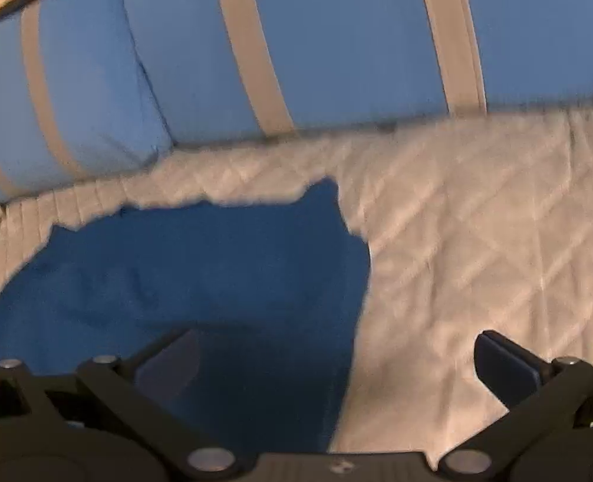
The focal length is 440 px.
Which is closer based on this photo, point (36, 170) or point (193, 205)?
point (193, 205)

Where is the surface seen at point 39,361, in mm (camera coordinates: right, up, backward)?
(-278, -128, -402)

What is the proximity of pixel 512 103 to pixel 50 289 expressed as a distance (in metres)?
0.566

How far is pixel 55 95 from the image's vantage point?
588mm

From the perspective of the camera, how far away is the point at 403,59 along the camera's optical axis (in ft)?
1.365

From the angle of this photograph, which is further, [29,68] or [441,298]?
[29,68]

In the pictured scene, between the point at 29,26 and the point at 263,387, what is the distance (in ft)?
2.140

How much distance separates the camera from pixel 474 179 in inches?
14.49

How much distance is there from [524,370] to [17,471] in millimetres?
108

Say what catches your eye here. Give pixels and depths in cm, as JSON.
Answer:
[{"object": "bare quilt", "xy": [507, 242], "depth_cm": 32.4}]

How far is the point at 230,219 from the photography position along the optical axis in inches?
17.67

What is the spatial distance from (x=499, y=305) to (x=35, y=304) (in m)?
0.500

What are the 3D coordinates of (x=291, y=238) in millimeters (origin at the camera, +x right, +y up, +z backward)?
(-5, 2, -402)

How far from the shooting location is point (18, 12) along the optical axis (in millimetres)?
557

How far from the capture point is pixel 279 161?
52.7cm

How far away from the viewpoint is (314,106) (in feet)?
1.591

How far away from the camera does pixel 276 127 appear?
524 mm

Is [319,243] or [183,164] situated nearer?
[319,243]
